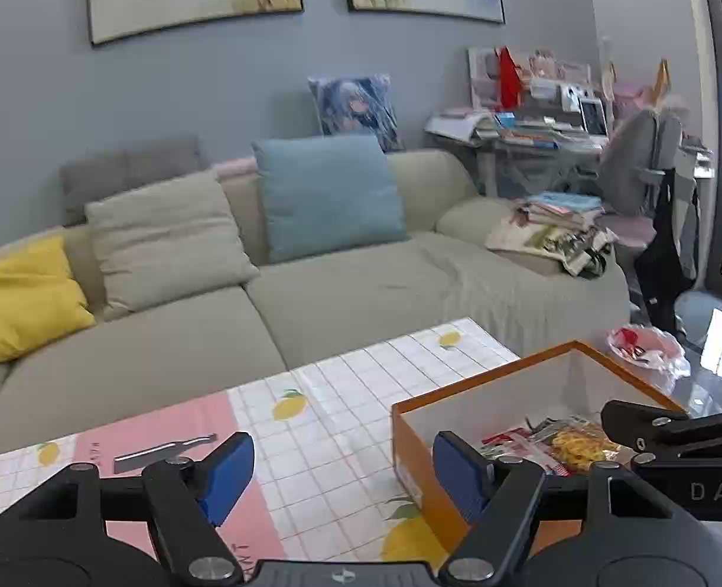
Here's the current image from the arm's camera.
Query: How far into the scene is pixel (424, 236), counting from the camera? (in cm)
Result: 145.7 centimeters
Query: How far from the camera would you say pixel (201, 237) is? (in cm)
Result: 119.3 centimeters
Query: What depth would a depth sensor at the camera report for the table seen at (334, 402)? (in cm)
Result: 67.6 centimeters
